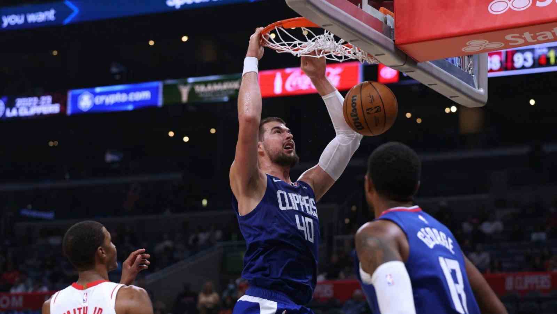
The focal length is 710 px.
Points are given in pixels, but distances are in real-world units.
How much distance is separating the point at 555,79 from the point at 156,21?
9.18 metres

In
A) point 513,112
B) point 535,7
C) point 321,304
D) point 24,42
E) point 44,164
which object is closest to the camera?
point 535,7

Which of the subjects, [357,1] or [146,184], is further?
[146,184]

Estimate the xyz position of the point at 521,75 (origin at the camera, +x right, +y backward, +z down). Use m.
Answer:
(5.50, -16.03, -1.83)

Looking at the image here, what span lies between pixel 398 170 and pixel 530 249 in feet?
40.8

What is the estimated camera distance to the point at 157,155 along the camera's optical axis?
25391mm

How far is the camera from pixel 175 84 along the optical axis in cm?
1638

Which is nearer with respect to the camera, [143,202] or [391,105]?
[391,105]

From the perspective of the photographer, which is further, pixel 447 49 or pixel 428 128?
pixel 428 128

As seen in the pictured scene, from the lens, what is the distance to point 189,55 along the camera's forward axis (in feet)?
73.0

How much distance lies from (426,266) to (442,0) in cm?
208

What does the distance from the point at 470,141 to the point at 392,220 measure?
1906 cm

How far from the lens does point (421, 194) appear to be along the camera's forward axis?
776 inches

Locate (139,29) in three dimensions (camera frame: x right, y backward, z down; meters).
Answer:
(-3.10, -15.73, -2.83)

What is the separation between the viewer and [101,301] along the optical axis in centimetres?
379

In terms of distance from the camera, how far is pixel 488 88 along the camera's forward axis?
56.0 ft

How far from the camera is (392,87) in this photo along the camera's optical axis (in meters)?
17.2

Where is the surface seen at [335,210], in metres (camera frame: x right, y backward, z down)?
(1.48, -18.47, 1.39)

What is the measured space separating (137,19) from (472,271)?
13284 millimetres

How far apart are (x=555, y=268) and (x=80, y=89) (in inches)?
445

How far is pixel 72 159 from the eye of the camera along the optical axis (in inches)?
999

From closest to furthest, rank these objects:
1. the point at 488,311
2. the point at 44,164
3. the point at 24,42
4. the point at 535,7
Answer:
1. the point at 488,311
2. the point at 535,7
3. the point at 24,42
4. the point at 44,164

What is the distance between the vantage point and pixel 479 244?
14.3 m
